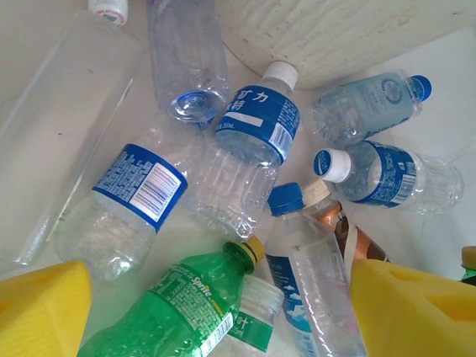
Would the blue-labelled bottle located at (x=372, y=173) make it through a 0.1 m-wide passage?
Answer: yes
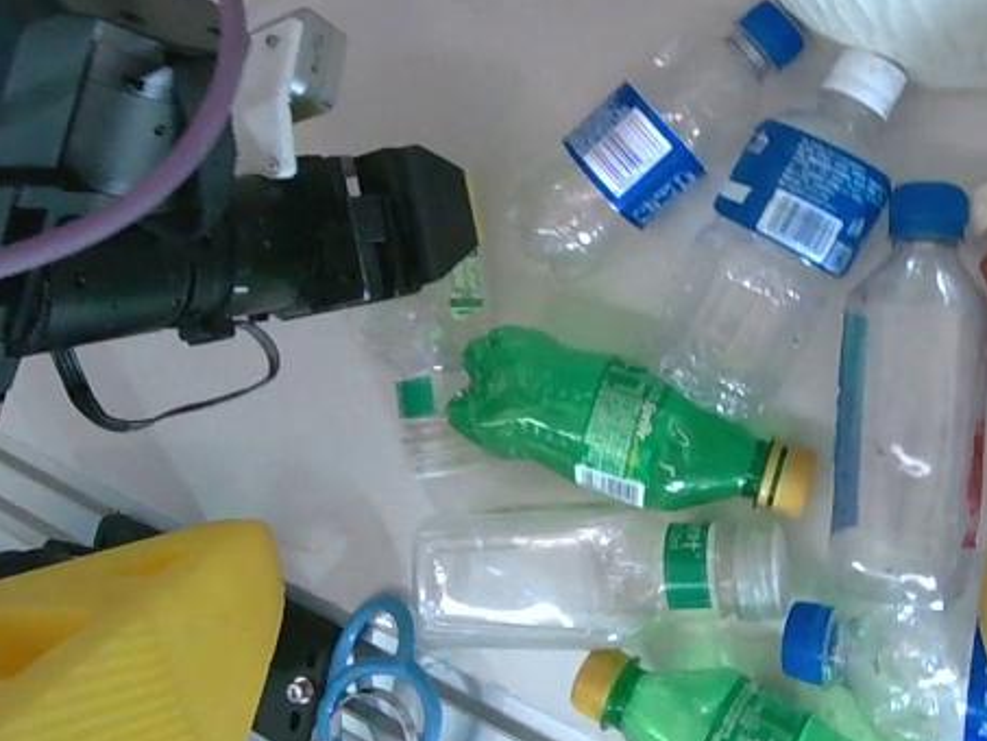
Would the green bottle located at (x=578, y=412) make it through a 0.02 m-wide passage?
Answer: no
